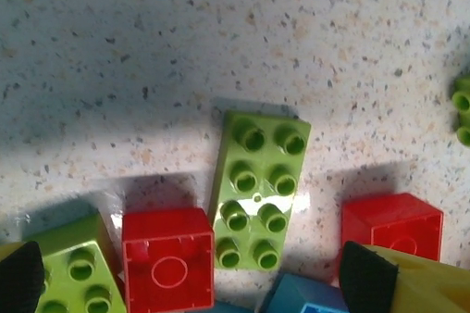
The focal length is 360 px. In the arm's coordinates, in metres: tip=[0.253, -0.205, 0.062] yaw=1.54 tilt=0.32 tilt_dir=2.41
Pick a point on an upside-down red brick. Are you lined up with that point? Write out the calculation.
Upside-down red brick: pixel (169, 260)
Where the gripper would land: (165, 187)
Error right in the picture: about -0.001 m
Error up in the picture: about -0.019 m
Picture right, in the arm's axes = (cos(yaw), sin(yaw)) = (cos(1.54), sin(1.54)) = (0.031, 1.000)
Picture up, in the arm's axes = (-sin(yaw), cos(yaw)) = (-1.000, 0.031)
Move = error right * picture right + error up * picture up = -0.001 * (0.031, 1.000) + (-0.019) * (-1.000, 0.031) = (0.019, -0.002) m
Target = tip + move = (0.253, -0.205) + (0.019, -0.002) = (0.272, -0.207) m
Length of the move = sqrt(0.019^2 + (-0.002)^2) = 0.019 m
Lined up (within 0.02 m)? 0.019 < 0.02, so yes
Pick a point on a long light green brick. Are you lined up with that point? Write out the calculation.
Long light green brick: pixel (259, 190)
Where the gripper would land: (165, 187)
Error right in the picture: about 0.036 m
Error up in the picture: about 0.000 m
Picture right, in the arm's axes = (cos(yaw), sin(yaw)) = (cos(1.54), sin(1.54)) = (0.031, 1.000)
Picture up, in the arm's axes = (-sin(yaw), cos(yaw)) = (-1.000, 0.031)
Move = error right * picture right + error up * picture up = 0.036 * (0.031, 1.000) + 0.000 * (-1.000, 0.031) = (0.001, 0.036) m
Target = tip + move = (0.253, -0.205) + (0.001, 0.036) = (0.254, -0.169) m
Length of the move = sqrt(0.001^2 + 0.036^2) = 0.036 m
Lined up (within 0.02 m)? 0.036 >= 0.02, so no
